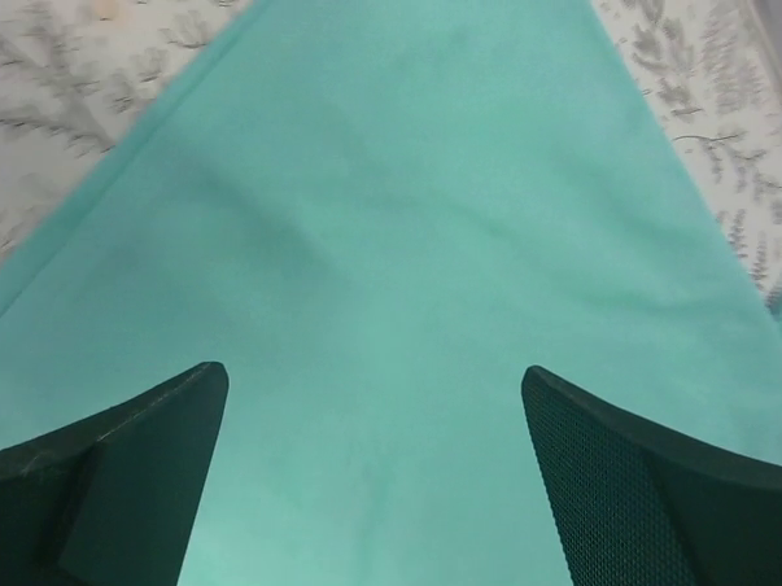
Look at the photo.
Q1. How far in front of the end effector tip, along its axis, is the floral-printed table cover at pixel (64, 70)?
a. 111 mm
b. 61 mm
c. 34 mm
d. 201 mm
A1. a.

Q2. Could you estimate how far the fabric at pixel (372, 210) is from the camera?
a. 137 mm
b. 248 mm
A2. b.

Q3. Left or right: which way must the jaws travel to line up with the floral-printed table cover at pixel (64, 70)?
a. left
b. right
A3. a.

